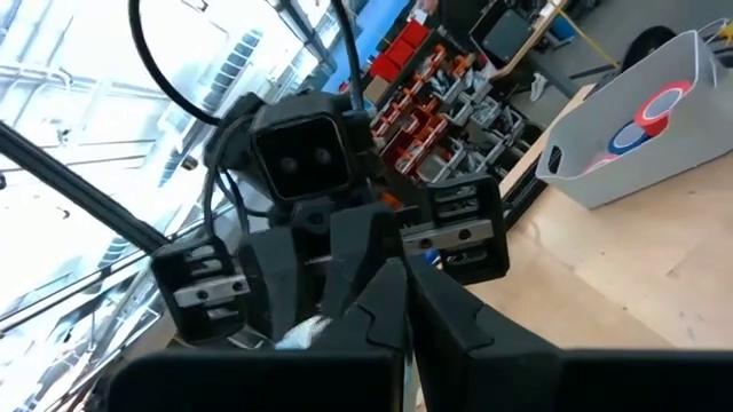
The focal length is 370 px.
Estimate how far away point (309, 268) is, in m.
0.188
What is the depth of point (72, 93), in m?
2.728
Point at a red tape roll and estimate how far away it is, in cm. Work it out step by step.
Position in the image: (653, 115)
Edge pixels: (642, 127), (688, 81)
Size in the image = √((688 − 642)² + (127 − 81)²) = 65 px
Real size ≈ 7.0 cm
Distance = focal length × real size ÷ size in the image = 370 × 7.0 ÷ 65 = 39.8 cm
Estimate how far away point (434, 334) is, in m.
0.076
